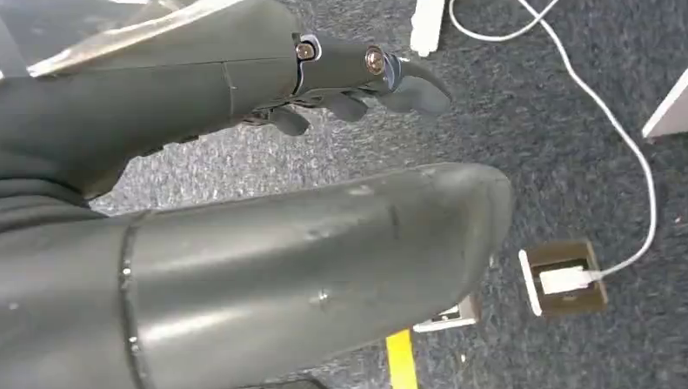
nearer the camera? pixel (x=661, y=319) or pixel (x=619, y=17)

Closer: pixel (x=661, y=319)

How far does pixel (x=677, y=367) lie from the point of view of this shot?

About 57.6 cm.

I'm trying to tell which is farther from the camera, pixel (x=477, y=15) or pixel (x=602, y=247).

Pixel (x=477, y=15), I'd say.

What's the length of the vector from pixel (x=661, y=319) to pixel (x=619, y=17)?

roughly 55.0 cm

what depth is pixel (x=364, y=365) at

Close to 66.7 cm.

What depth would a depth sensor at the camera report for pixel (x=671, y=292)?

I'd estimate 59.7 cm.

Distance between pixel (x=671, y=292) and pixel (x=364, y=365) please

52.5 cm

